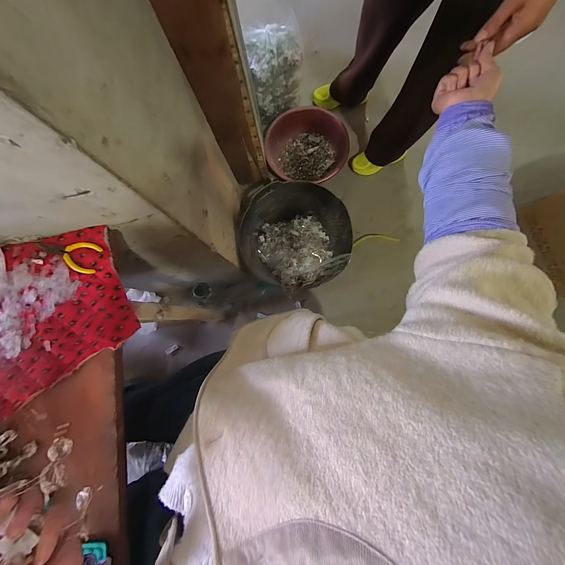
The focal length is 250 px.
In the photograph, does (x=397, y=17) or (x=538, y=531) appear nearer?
(x=538, y=531)

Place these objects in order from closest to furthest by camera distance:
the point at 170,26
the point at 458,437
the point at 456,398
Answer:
the point at 458,437 < the point at 456,398 < the point at 170,26

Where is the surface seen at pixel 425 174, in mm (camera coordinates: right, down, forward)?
(218, -165, 382)

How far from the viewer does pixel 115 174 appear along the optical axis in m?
0.319

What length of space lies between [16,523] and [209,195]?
0.671 meters

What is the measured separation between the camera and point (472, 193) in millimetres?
322

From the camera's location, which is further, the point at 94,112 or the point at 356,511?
the point at 94,112

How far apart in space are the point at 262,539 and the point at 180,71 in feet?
2.894

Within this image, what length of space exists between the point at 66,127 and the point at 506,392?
1.454 feet

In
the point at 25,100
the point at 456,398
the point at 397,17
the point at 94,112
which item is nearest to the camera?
the point at 456,398

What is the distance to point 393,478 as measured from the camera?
156mm

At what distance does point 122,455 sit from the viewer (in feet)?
1.325

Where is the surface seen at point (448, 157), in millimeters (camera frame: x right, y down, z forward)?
(235, -178, 354)

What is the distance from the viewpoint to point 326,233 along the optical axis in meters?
1.088

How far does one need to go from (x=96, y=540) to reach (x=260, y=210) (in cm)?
98.9

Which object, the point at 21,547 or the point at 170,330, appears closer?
the point at 21,547

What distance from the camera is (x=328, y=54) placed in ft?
4.363

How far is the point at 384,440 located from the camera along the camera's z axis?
0.174 metres

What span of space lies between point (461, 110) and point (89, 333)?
0.665 meters

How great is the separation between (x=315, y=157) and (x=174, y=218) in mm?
934

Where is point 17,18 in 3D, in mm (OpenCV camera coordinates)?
(-236, -235, 222)

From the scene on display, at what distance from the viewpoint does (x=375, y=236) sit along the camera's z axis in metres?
1.081

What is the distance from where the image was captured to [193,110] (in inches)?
26.83
